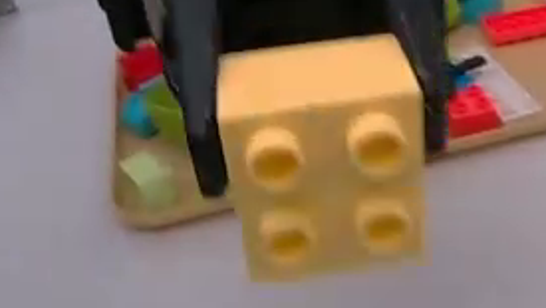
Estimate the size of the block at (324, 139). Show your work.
True size: about 3.7 cm
Edges: (310, 44), (343, 268)
Size in the image = sqrt((343 - 310)^2 + (268 - 44)^2) = 226 px
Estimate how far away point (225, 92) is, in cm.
12.0
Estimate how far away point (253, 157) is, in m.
0.11
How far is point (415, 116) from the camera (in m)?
0.12
